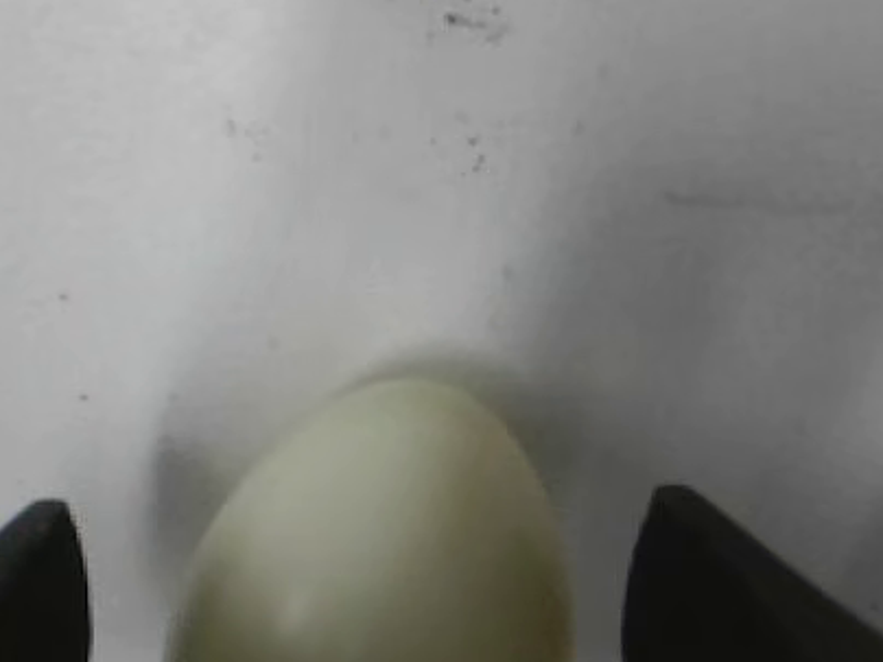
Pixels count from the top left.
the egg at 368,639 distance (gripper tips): 0.6 inches.
